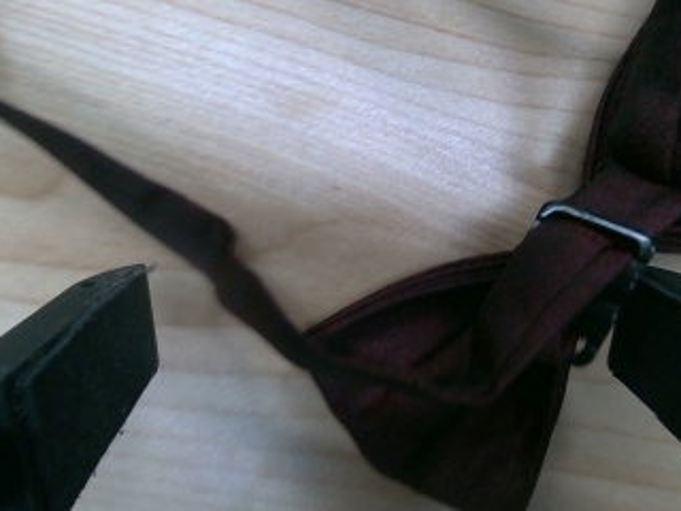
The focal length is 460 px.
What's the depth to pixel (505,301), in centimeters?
approximately 7.2 cm

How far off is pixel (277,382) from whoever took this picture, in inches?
approximately 4.2 in

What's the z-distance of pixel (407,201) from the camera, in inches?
approximately 4.0 in

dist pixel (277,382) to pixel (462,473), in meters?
approximately 0.047 m

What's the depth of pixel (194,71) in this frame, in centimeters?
approximately 10.0 cm

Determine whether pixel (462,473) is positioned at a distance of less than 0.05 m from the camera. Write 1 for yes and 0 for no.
0

